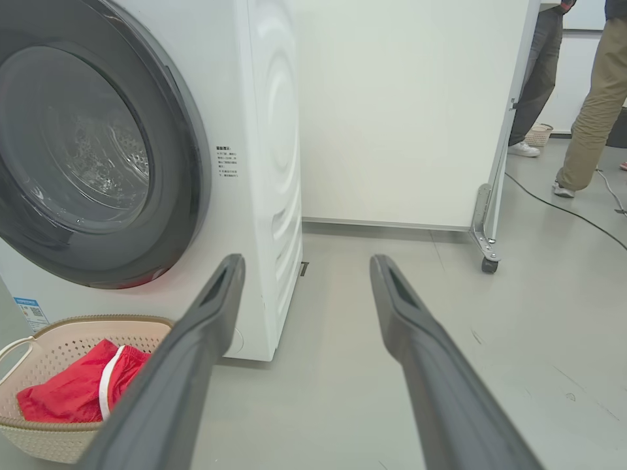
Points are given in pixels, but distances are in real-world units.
Q1. The spot at column 430, row 357 is how far from the spot at column 511, row 387?
A1. Approximately 675 mm.

Q2. Find out if the spot at column 186, row 153 is farther than 300 mm from the camera
True or false?
A2. true

Q3. The spot at column 48, row 19 — depth?
A3. Depth: 367 mm.

Q4. The spot at column 511, row 387 is how far from the camera?
A4. 594 mm from the camera.

